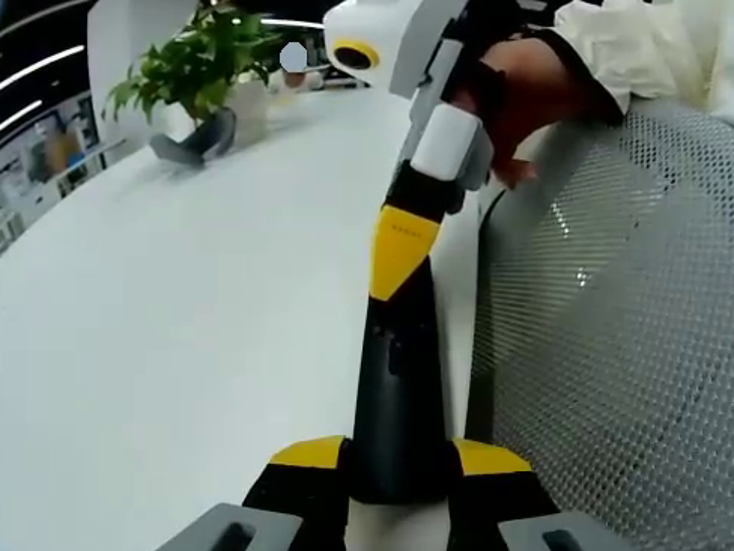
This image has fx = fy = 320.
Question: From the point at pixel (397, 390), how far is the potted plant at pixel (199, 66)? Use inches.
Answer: approx. 24.0in

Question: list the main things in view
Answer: white table, green plant, black object, yellow and black grippers, metal mesh surface, a person's hand

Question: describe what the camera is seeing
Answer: A gripper with yellow and black fingers is around a long black object on a white table, with another yellow-tipped gripper touching the object's far end, a metal mesh surface on the right and a leafy plant in the back.

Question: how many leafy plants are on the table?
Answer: one

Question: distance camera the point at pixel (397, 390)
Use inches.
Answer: approx. 4.8in

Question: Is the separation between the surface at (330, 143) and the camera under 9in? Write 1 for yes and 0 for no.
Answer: 0

